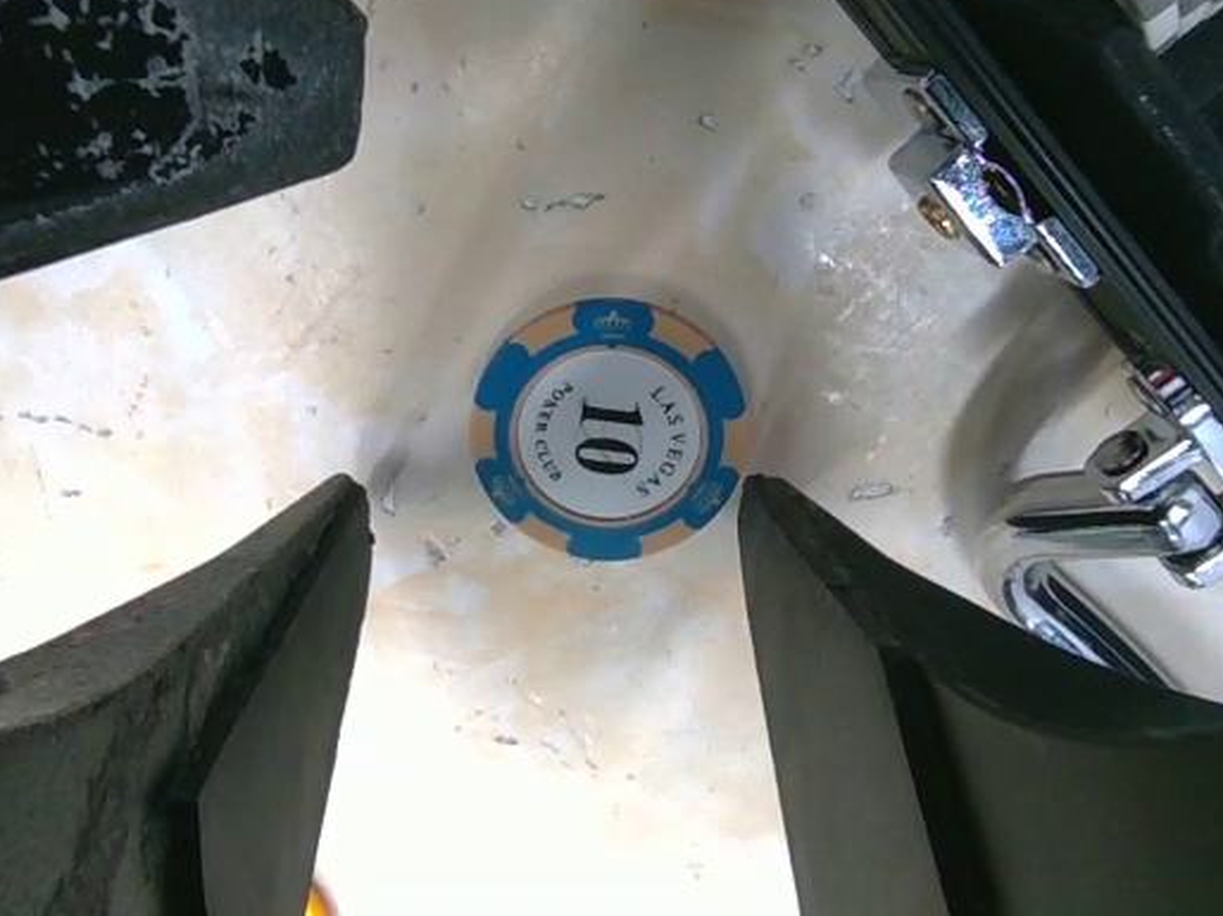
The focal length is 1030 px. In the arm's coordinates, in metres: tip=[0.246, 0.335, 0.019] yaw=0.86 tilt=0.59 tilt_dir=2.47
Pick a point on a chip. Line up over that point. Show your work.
Chip: pixel (610, 398)
Where the gripper would land: (559, 483)
Offset right in the picture ≈ 0.007 m
Offset up in the picture ≈ 0.014 m
Picture right, in the arm's axes = (cos(yaw), sin(yaw)) = (cos(0.86), sin(0.86)) = (0.652, 0.758)
Picture up, in the arm's axes = (-sin(yaw), cos(yaw)) = (-0.758, 0.652)
Move = offset right × picture right + offset up × picture up = 0.007 × (0.652, 0.758) + 0.014 × (-0.758, 0.652) = (-0.006, 0.014) m
Target = tip + move = (0.246, 0.335) + (-0.006, 0.014) = (0.240, 0.349) m
Length of the move = √((-0.006)² + 0.014²) = 0.015 m
Lined up before moving (within 0.02 m)? 0.015 < 0.02, so yes
